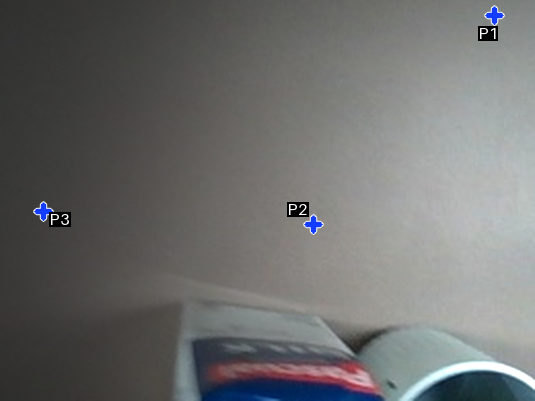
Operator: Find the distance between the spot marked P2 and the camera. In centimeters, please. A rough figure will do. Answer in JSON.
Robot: {"result_cm": 43}
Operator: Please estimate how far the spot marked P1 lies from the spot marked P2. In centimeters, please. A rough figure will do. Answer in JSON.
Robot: {"result_cm": 14}
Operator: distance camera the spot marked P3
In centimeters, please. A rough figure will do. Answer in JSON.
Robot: {"result_cm": 42}
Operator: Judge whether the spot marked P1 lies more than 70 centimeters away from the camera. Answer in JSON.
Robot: {"result": false}
